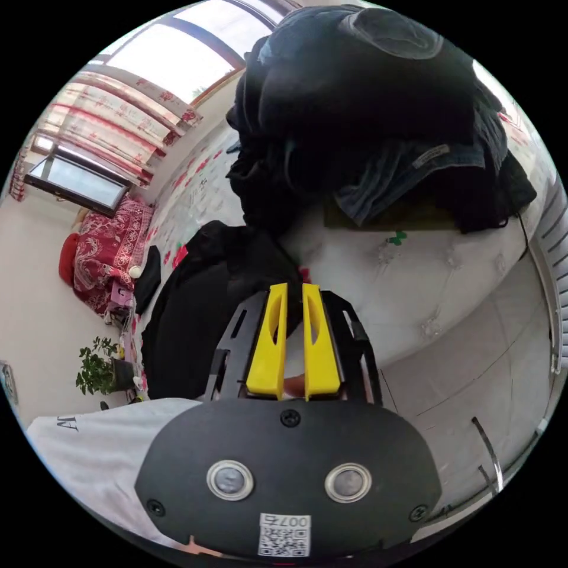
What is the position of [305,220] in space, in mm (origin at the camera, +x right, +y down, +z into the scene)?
(49, -181, 408)

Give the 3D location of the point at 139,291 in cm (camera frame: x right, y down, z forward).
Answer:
(-106.8, 0.8, 92.6)

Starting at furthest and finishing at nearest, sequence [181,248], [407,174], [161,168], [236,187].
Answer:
[161,168]
[181,248]
[236,187]
[407,174]

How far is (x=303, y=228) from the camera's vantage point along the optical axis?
0.405 metres

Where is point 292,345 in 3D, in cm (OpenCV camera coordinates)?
(1.3, 11.4, 33.7)

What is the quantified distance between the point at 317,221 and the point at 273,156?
0.189 metres

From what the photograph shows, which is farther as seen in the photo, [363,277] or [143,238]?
[143,238]

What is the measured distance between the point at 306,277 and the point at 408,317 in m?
0.226

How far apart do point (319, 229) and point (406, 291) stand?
239mm

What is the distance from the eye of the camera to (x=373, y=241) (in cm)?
31.2

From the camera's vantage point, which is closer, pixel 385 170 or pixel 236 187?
pixel 385 170

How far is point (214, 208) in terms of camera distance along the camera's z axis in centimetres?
68.9

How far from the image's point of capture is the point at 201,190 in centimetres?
86.4

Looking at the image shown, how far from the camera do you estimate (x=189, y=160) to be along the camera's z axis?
1.369 metres

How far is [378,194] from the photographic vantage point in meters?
0.254

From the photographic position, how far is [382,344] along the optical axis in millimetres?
268

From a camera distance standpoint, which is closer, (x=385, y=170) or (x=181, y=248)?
(x=385, y=170)

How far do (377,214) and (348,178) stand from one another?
0.111 meters

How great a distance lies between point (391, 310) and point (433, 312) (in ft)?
0.276

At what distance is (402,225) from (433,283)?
0.440ft

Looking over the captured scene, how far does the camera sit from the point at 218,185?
0.745 m

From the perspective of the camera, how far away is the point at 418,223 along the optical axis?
0.265m

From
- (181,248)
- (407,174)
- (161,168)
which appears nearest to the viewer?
(407,174)
